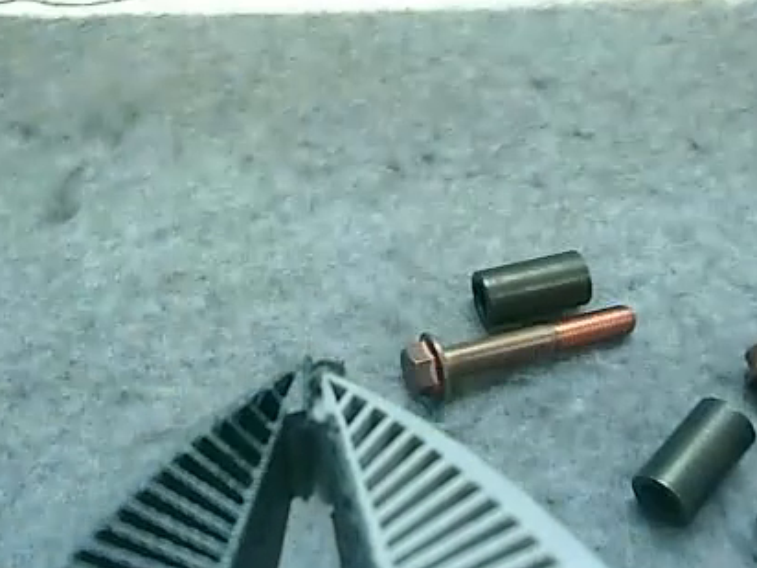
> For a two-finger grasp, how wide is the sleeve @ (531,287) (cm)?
2.0 cm
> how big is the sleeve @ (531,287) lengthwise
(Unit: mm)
37 mm
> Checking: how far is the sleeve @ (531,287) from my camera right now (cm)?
25.6 cm
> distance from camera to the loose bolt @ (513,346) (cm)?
25.0 cm
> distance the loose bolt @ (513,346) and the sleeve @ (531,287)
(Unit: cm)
2.0 cm
